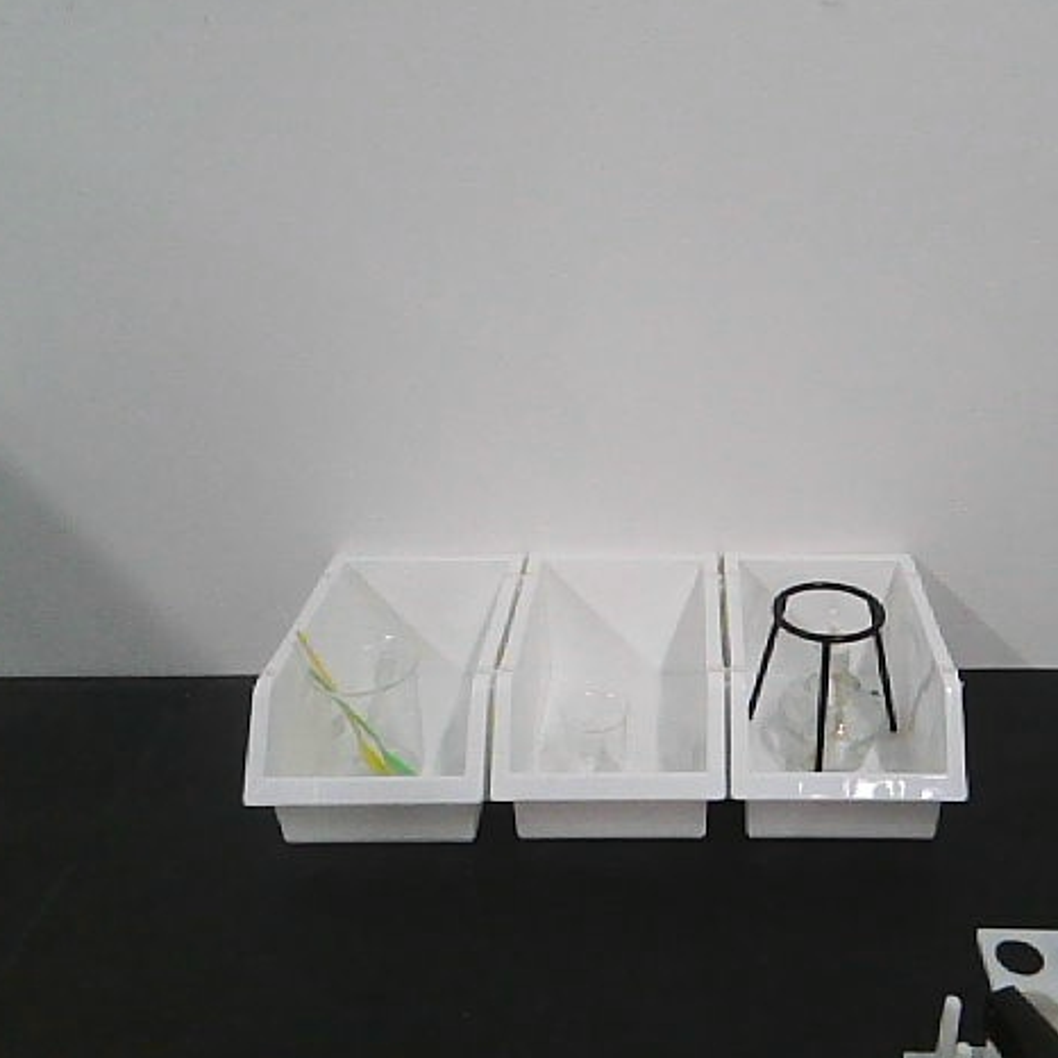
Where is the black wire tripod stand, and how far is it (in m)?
(823, 639), 0.923 m
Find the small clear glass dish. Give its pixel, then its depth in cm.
(602, 698), 92.2 cm
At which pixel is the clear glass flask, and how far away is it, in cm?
(854, 695), 82.6 cm
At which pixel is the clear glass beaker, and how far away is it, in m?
(375, 670), 0.922 m
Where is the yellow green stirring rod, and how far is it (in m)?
(380, 759), 0.832 m
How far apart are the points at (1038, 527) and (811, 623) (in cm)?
19.9
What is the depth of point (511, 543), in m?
0.91
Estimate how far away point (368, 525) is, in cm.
90.0
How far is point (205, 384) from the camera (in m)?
0.86
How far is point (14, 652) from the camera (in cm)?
94.5
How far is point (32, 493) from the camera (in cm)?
88.5
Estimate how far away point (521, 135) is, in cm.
78.4
